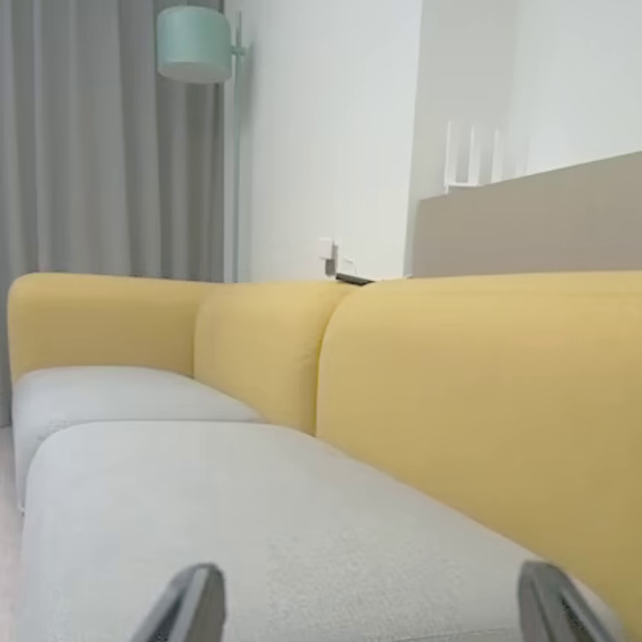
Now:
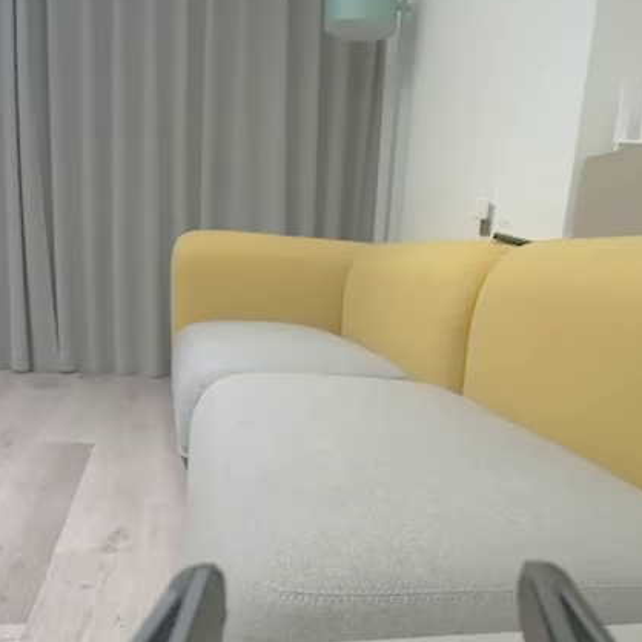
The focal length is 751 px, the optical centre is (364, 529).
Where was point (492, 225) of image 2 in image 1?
[336, 265]
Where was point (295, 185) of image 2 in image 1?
[138, 226]
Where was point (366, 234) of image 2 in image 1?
[215, 274]
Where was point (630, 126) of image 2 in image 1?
[458, 169]
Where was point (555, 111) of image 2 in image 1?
[387, 155]
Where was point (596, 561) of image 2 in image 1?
[447, 606]
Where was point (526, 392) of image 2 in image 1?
[374, 431]
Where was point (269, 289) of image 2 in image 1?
[115, 333]
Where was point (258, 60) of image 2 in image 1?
[92, 101]
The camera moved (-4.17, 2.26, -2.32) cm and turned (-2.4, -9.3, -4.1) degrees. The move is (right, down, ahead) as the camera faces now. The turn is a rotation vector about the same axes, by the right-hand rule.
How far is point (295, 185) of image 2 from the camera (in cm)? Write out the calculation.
Same point in image 1: (138, 226)
Lens distortion: small
Without the rotation = (138, 226) rotated by (2.4, 9.3, 4.1) degrees = (286, 188)
Shift in x = 286 - 295 = -9 px, too small to triangulate
Depth by eye ~ 344.3 cm
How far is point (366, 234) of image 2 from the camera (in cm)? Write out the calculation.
Same point in image 1: (215, 274)
Lens distortion: small
Without the rotation = (215, 274) rotated by (2.4, 9.3, 4.1) degrees = (357, 237)
Shift in x = 357 - 366 = -9 px, too small to triangulate
Depth by eye ~ 358.7 cm
